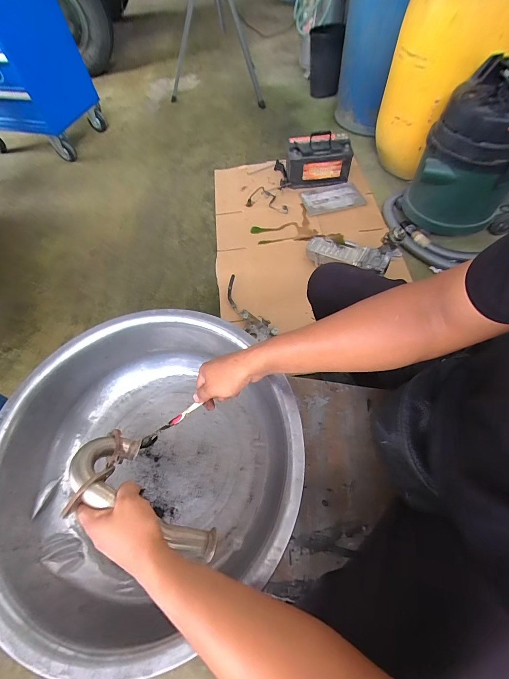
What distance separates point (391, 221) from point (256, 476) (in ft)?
4.363

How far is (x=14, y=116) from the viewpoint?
1.684m

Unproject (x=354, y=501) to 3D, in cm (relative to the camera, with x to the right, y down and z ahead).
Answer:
(17.8, 28.9, 53.5)

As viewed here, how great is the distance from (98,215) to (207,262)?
28.53 inches

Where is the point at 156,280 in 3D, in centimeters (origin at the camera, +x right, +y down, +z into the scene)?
(-43.5, -26.2, 132.7)

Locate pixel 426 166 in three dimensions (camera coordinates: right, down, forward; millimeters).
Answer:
(625, -629, 1094)

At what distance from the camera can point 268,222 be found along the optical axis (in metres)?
1.451

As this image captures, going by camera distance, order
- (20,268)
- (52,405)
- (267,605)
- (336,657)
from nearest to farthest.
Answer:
(336,657), (267,605), (52,405), (20,268)

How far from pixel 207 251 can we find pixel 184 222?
0.219 metres

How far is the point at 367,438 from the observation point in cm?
58.8

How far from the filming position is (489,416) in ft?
0.936

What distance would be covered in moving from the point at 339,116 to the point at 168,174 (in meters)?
1.044

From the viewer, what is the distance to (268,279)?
1250mm

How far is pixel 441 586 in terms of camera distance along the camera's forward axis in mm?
337

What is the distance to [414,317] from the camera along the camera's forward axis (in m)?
0.347

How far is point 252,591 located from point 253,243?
129.7 centimetres

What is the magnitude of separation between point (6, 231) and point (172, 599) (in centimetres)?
191.1

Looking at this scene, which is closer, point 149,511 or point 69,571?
point 149,511

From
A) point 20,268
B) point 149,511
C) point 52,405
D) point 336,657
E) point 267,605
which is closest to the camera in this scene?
point 336,657

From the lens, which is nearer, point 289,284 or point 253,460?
point 253,460

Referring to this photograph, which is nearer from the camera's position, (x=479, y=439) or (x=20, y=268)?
(x=479, y=439)

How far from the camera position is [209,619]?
289mm

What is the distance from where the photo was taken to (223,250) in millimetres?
1388
